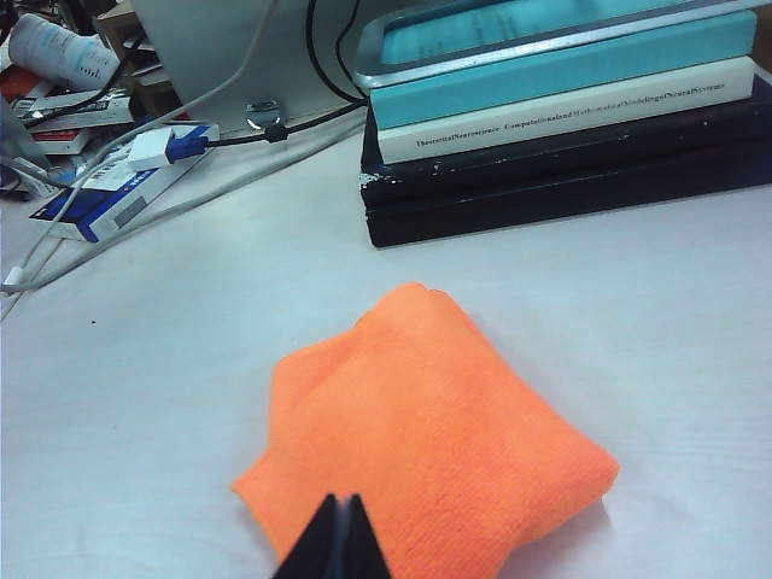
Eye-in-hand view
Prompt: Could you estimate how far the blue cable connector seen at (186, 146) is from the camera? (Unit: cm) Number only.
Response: 56.7

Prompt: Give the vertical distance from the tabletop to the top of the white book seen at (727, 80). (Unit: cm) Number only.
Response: 7.0

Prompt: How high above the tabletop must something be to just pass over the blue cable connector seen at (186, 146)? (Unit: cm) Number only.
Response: 3.4

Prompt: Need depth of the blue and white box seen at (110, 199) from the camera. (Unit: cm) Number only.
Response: 53.2

